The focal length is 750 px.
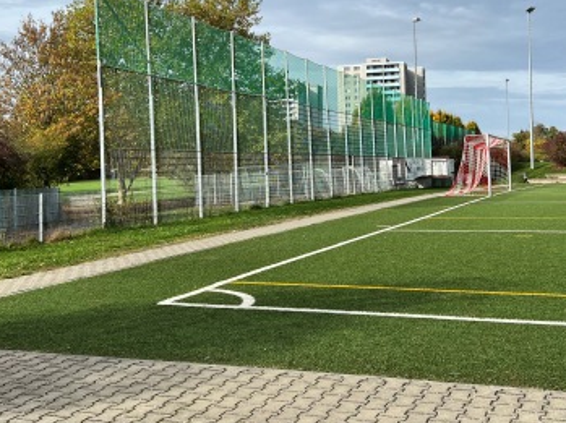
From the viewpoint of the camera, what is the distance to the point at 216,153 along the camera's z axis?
83.7 feet

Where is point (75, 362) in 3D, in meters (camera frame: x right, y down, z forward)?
(-1.79, 1.29, 6.52)

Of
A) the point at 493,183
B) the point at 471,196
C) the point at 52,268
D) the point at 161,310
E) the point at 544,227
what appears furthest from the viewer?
the point at 493,183

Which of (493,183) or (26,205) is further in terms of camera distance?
(493,183)

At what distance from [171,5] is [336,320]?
3673 centimetres

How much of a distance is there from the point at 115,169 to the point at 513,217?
11569 mm

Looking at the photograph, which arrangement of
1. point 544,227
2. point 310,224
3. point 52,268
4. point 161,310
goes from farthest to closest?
point 310,224 > point 544,227 > point 52,268 > point 161,310

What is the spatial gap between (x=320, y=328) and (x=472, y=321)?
60.4 inches

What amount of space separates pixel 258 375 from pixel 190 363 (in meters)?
0.69

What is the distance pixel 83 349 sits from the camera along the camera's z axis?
6.97 meters

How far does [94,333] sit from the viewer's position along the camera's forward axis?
7.62 meters

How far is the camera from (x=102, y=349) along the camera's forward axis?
6.96 metres

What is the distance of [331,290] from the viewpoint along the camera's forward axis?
9.81 m

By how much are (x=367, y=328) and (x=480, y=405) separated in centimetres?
251

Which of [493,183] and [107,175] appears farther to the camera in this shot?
[493,183]

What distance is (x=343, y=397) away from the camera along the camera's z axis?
536 cm

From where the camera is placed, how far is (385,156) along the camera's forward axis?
1848 inches

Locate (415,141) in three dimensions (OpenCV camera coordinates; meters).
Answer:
(9.86, -5.19, 55.27)

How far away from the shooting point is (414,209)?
27.1 m

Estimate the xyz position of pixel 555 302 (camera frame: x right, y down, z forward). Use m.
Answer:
(3.10, 1.02, 8.64)

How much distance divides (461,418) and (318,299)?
4458 mm

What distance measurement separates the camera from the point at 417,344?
6782 mm

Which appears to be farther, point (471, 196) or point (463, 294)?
point (471, 196)
